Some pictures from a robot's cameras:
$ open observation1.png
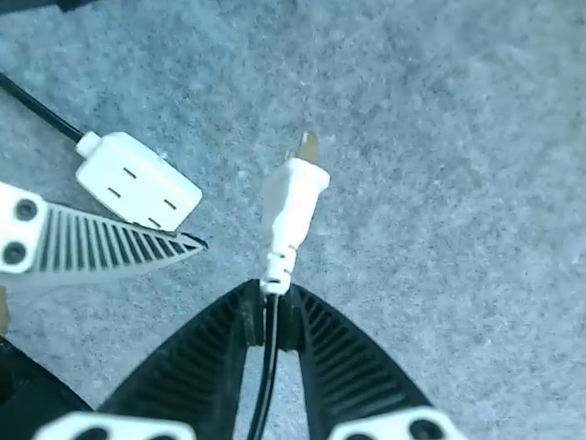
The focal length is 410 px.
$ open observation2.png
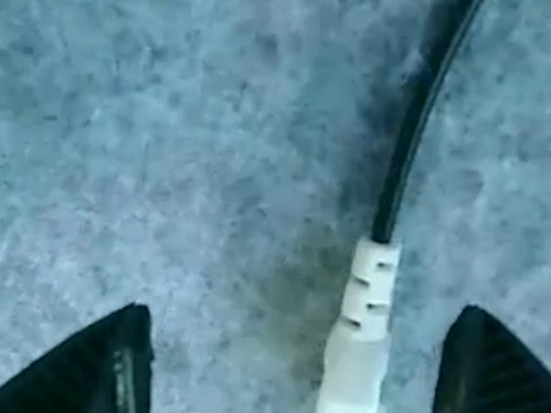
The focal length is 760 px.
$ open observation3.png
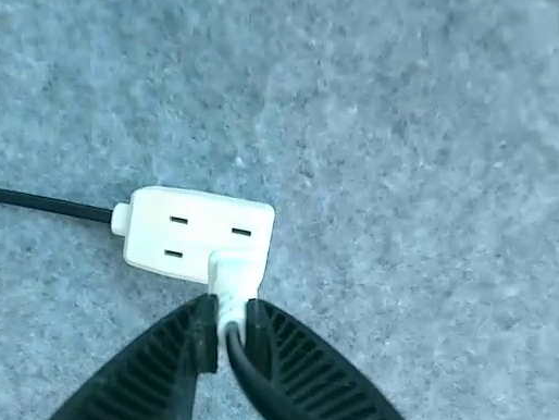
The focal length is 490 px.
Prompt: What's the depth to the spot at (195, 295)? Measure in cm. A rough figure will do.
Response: 19 cm

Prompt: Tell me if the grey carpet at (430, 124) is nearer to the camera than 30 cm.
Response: Yes

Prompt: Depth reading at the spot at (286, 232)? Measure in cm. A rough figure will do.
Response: 19 cm

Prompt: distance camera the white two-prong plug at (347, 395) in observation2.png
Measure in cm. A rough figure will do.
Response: 13 cm

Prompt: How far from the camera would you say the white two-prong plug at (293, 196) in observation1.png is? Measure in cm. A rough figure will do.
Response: 12 cm

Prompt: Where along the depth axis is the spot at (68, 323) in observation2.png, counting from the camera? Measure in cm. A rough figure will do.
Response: 15 cm

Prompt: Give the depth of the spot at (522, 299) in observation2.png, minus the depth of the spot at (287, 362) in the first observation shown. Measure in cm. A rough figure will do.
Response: -10 cm

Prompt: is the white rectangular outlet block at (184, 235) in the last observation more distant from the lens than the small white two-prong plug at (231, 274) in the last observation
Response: Yes

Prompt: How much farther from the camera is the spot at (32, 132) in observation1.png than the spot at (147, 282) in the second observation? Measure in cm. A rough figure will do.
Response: 5 cm

